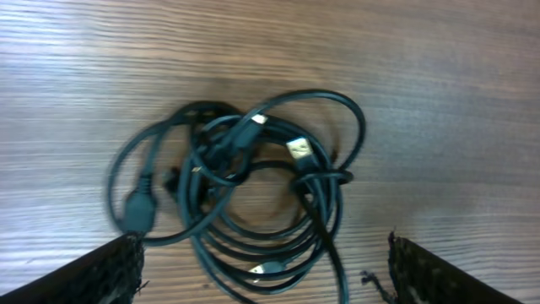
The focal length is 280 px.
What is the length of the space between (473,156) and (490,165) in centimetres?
2.5

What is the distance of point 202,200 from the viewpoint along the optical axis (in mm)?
202

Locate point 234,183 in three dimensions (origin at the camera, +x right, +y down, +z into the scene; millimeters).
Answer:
(-25, 21, 183)

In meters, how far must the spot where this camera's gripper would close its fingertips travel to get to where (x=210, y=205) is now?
0.120

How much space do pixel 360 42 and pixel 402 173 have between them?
12.0 cm

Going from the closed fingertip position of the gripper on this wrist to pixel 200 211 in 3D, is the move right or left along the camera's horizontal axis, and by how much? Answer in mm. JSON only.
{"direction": "left", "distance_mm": 51}

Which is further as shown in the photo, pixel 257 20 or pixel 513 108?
pixel 513 108

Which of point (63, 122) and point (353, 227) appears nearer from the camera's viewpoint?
point (63, 122)

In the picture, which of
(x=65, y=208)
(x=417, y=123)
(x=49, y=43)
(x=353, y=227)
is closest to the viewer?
(x=49, y=43)

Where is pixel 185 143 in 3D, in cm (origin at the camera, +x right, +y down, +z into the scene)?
(-6.2, -0.7, 19.8)

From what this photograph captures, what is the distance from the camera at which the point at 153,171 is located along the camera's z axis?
19.9 cm

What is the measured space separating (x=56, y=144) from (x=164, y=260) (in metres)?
0.117

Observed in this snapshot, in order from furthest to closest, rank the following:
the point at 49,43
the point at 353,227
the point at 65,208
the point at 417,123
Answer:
the point at 353,227 → the point at 417,123 → the point at 65,208 → the point at 49,43

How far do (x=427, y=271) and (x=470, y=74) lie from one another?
0.717 ft

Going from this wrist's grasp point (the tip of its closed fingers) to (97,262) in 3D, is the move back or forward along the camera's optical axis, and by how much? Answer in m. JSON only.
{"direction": "back", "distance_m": 0.025}

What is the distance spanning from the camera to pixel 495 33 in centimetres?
21.9

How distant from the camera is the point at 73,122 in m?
0.179

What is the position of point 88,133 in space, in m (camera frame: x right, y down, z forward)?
(-0.123, -0.013, 0.183)

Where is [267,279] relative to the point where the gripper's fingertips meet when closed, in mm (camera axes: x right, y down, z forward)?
(-2, 74, 138)

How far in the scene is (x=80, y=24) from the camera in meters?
0.164

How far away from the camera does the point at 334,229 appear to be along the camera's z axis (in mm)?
223

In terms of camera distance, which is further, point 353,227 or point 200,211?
point 353,227

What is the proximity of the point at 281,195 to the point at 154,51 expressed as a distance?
0.460ft

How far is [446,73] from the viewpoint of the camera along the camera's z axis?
0.726 ft

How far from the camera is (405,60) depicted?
21.1cm

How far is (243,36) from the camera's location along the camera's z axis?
0.603ft

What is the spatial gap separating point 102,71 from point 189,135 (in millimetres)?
69
